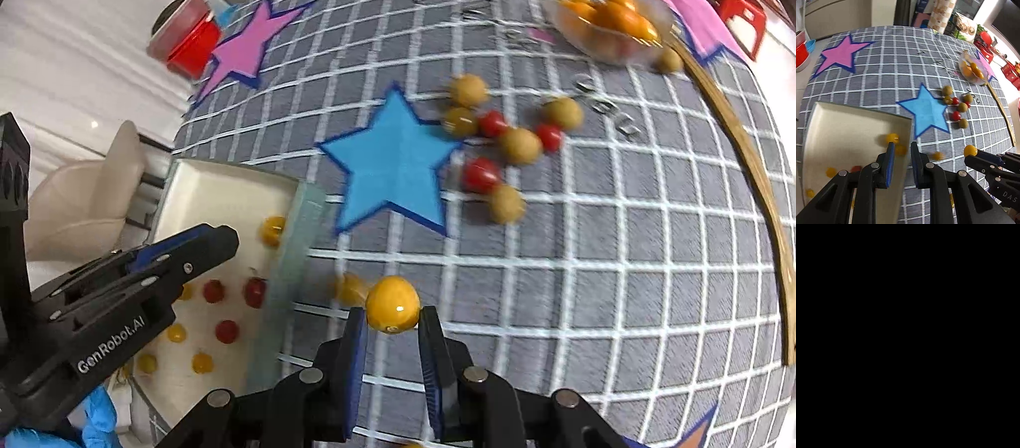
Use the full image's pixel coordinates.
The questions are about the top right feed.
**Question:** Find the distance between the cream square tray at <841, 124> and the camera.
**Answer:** 191 mm, roughly.

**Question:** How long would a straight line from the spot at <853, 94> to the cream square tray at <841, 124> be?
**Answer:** It's about 73 mm.

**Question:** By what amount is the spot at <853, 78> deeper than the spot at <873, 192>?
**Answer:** Something like 187 mm.

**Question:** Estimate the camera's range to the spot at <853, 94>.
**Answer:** It's 220 mm away.

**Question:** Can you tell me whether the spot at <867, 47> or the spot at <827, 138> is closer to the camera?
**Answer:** Should be the spot at <827, 138>.

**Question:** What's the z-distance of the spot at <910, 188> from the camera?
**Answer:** Close to 172 mm.

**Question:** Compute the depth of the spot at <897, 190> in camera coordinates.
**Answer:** Roughly 162 mm.

